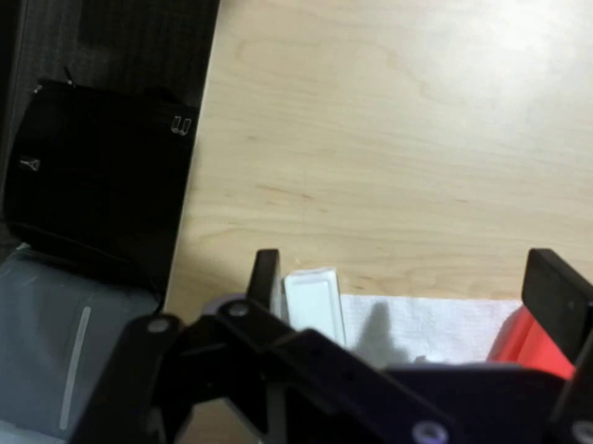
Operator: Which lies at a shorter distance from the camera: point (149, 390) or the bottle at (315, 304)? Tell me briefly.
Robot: Point (149, 390) is nearer the lens.
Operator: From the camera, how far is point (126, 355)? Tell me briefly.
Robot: It's roughly 3.9 inches from the lens.
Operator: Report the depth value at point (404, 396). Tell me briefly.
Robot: Roughly 3.0 inches.
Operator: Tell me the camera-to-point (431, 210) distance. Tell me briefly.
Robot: Point (431, 210) sits about 11.0 inches away.
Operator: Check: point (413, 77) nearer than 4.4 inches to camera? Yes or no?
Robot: No
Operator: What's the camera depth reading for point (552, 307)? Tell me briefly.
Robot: It's 5.5 inches away.
